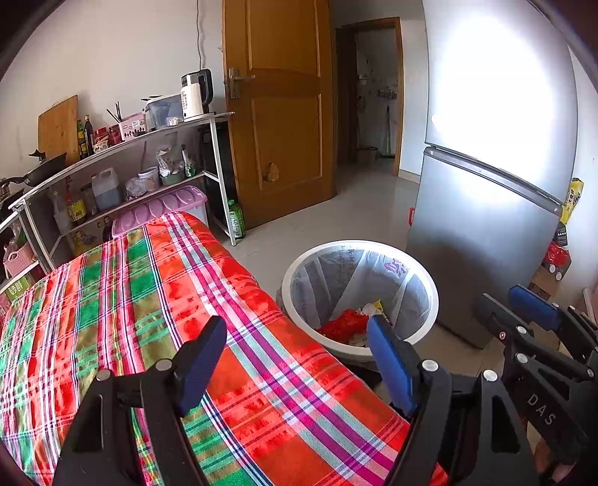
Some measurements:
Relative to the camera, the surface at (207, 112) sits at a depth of 81 cm.
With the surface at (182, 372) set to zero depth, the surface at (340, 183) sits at 201 cm.
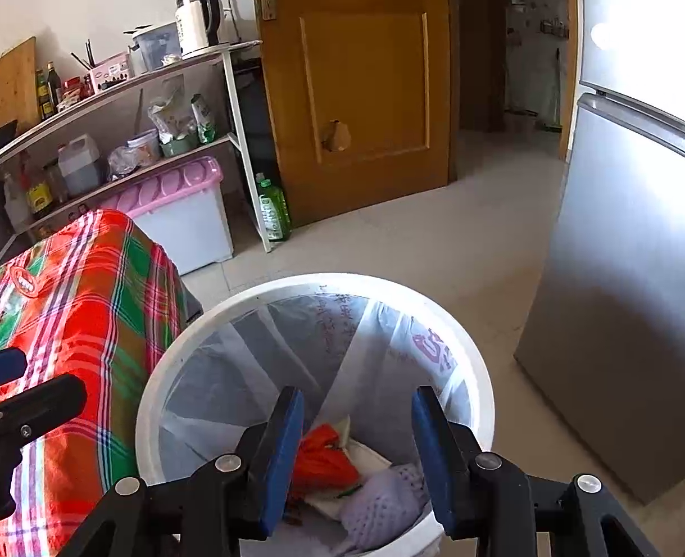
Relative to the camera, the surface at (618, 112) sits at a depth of 32 cm.
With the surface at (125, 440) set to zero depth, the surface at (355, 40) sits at 83 cm.
